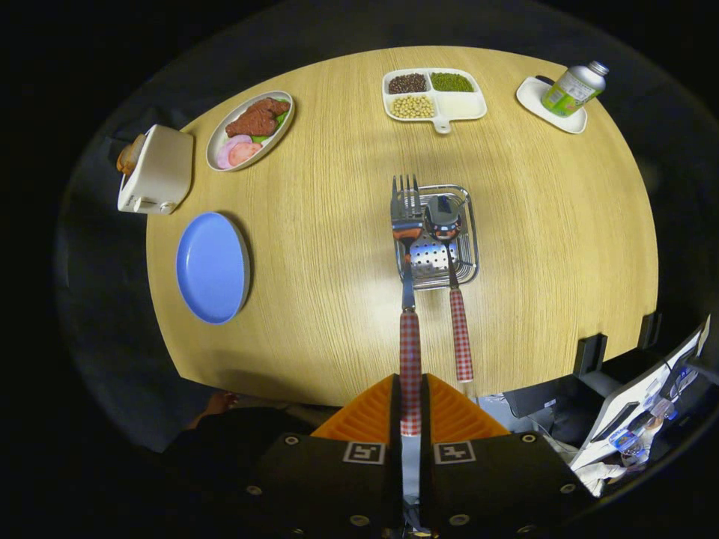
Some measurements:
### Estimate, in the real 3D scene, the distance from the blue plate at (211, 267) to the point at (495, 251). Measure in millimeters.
About 462 mm, straight-line.

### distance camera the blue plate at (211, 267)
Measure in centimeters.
Its depth is about 39.1 cm.

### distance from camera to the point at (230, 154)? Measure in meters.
Roughly 0.365 m from the viewpoint.

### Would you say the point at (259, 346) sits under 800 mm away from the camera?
yes

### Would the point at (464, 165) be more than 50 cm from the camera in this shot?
no

